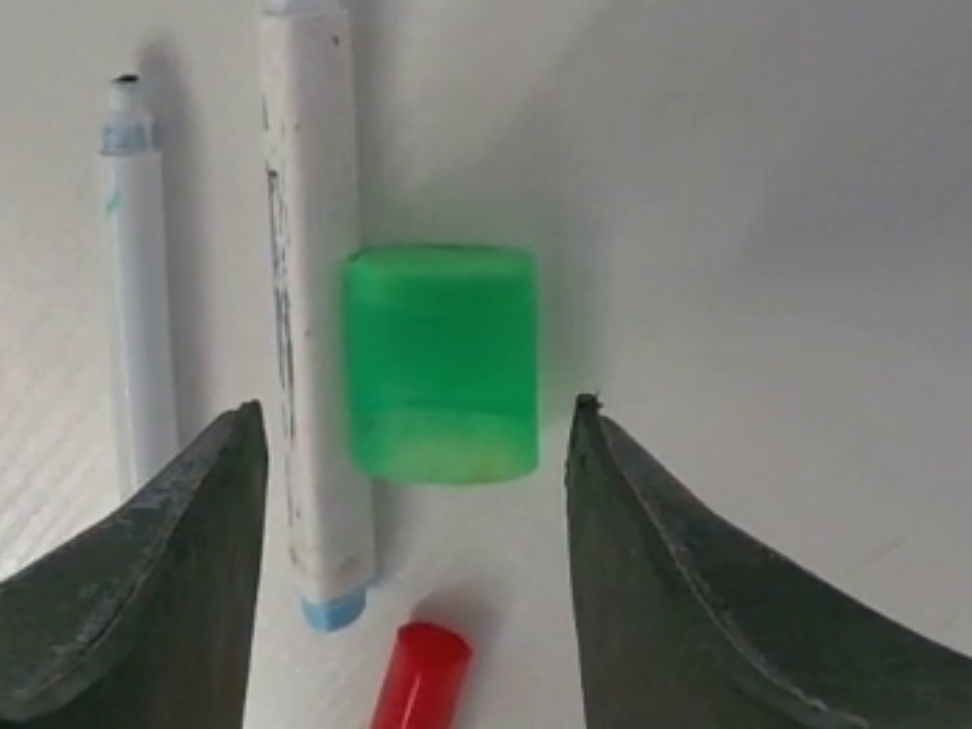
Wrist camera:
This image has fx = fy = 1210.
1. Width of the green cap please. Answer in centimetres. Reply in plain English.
Roughly 2.7cm.
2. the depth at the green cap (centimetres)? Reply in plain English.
I'd estimate 16.6cm.
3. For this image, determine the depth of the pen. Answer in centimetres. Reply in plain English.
Its depth is about 17.1cm.
